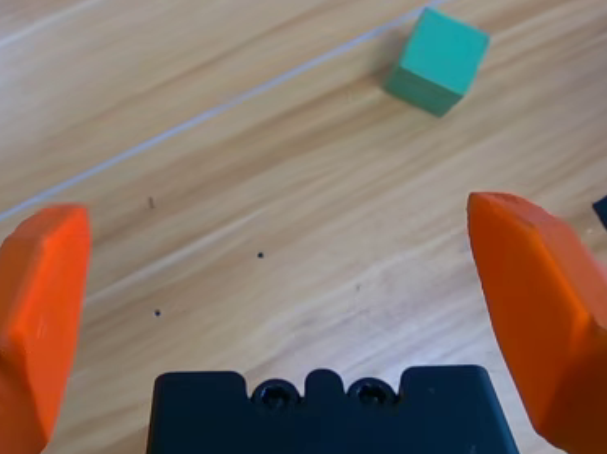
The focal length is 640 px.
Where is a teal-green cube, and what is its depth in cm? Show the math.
Position in the image: (435, 69)
Endpoints: (418, 105), (459, 22)
Apparent size = √((459 - 418)² + (105 - 22)²) = 93 px
True size ≈ 5.1 cm
Depth = focal length · true size / apparent size = 640 · 5.1 / 93 = 35.1 cm
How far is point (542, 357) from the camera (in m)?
0.107
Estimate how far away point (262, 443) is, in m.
0.072
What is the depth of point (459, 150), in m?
0.384
